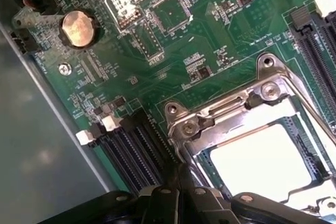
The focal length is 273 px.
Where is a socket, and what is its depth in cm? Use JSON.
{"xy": [264, 154], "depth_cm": 14.1}
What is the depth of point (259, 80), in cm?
13.4
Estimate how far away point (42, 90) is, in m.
0.17
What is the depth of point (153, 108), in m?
0.16
